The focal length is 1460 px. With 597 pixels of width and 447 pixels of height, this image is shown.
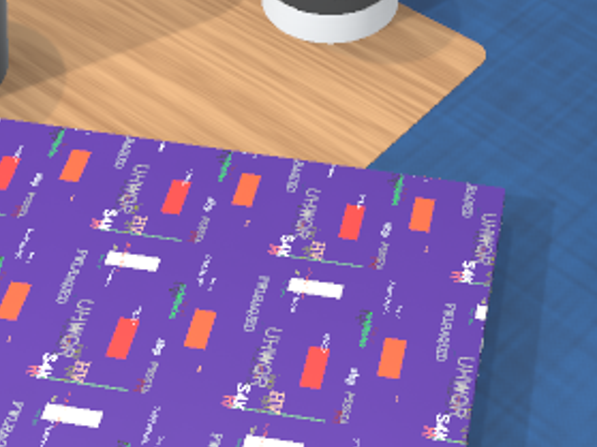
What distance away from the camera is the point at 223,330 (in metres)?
0.468

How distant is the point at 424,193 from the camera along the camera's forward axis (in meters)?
0.506

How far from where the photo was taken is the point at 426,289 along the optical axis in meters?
0.477

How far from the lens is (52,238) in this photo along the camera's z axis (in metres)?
0.496

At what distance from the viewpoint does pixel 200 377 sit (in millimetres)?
456

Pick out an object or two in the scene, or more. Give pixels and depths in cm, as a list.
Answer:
- book (144, 349): 46.4 cm

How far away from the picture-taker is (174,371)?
0.458 m

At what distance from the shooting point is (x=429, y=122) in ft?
1.826

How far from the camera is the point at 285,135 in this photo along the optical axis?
553mm
